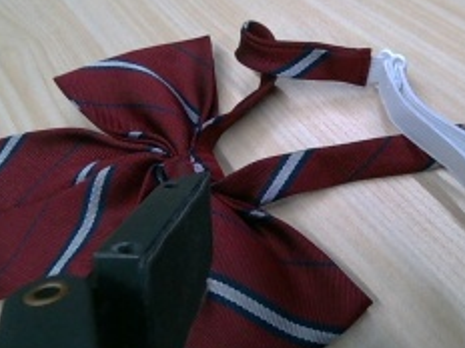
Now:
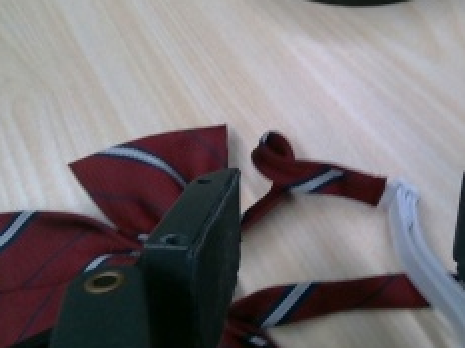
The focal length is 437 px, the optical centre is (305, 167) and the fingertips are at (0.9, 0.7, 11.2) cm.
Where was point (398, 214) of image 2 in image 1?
[387, 80]
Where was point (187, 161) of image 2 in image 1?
[172, 68]
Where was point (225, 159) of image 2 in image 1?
[210, 63]
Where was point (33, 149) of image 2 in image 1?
[20, 88]
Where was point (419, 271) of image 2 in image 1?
[417, 127]
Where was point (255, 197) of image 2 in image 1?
[242, 95]
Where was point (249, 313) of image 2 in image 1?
[246, 190]
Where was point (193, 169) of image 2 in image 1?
[179, 76]
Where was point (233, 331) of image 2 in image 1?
[231, 205]
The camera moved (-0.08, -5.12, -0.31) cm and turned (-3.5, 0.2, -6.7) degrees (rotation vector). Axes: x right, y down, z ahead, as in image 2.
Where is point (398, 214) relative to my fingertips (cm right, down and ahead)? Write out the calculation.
Same point in image 1: (387, 80)
Lens distortion: small
With the camera's turn undone = (387, 80) rotated by (3.5, -0.2, 6.7) degrees = (398, 62)
Disparity in y = 62 - 214 = -152 px
Pixels from centre = 62 - 167 = -105 px
Depth = (focal length * move down - pixels from centre * move ahead) / disparity = (437 * (-5.12) - (-105) * (-0.31)) / (-152) = (-2237.44 - 32.55) / (-152) = -2269.99 / (-152) = 14.9 cm
Right of the camera = (x - centre x) * depth / focal length = (398 - 305) * 14.9 / 437 = 3.2 cm
Down from the camera = (y - centre y) * depth / focal length = (214 - 167) * 14.9 / 437 = 1.6 cm
From the fingertips = (right, down, depth) - fingertips = (3.2, 1.6, 14.9) - (0.9, 0.7, 11.2) = (2.3, 0.9, 3.7) cm
Would the fingertips close on that exact spot? no
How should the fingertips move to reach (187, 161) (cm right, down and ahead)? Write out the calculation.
Same point in image 1: (172, 68)
Lens distortion: small
With the camera's turn undone = (172, 68) rotated by (3.5, -0.2, 6.7) degrees = (182, 24)
Disparity in y = 24 - 161 = -137 px
Pixels from centre = 24 - 167 = -143 px
Depth = (focal length * move down - pixels from centre * move ahead) / disparity = (437 * (-5.12) - (-143) * (-0.31)) / (-137) = (-2237.44 - 44.33) / (-137) = -2281.77 / (-137) = 16.7 cm
Right of the camera = (x - centre x) * depth / focal length = (187 - 305) * 16.7 / 437 = -4.5 cm
Down from the camera = (y - centre y) * depth / focal length = (161 - 167) * 16.7 / 437 = -0.2 cm
From the fingertips = (right, down, depth) - fingertips = (-4.5, -0.2, 16.7) - (0.9, 0.7, 11.2) = (-5.4, -0.9, 5.5) cm
Would the fingertips close on that exact spot? no
